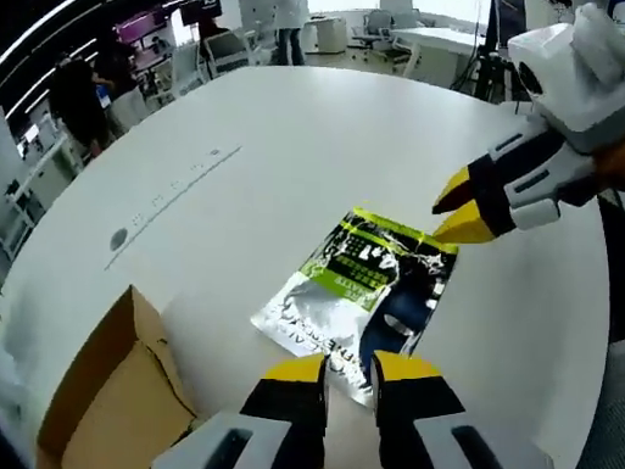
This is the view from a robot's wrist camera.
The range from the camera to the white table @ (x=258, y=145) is 39 cm.
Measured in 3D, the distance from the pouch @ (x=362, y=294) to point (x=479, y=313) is 10 cm.
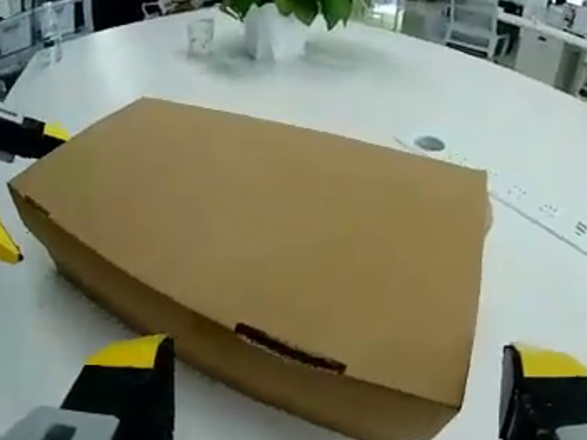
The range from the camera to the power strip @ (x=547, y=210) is 31 cm.
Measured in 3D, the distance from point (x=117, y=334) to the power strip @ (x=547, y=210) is 41 cm.
